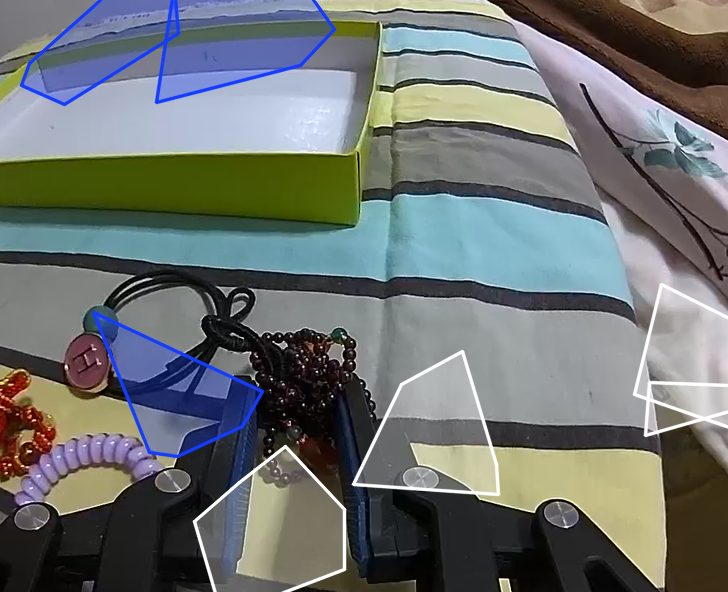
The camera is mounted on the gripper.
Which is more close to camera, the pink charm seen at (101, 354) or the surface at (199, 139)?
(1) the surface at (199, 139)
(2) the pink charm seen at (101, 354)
(2)
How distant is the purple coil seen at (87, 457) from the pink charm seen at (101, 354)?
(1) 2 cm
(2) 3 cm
(2)
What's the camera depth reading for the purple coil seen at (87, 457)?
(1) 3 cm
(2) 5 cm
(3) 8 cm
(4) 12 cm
(4)
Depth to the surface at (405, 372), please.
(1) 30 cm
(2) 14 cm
(2)
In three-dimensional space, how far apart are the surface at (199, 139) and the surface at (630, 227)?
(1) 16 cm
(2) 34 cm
(2)
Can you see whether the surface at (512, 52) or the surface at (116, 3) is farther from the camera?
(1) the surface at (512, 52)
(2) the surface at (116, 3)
(2)
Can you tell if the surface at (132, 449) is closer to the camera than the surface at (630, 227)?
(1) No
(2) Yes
(2)
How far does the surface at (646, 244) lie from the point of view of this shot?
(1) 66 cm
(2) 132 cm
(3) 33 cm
(3)
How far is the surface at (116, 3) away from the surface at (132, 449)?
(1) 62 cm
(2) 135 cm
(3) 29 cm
(2)
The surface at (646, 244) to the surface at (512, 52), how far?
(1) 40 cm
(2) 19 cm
(2)
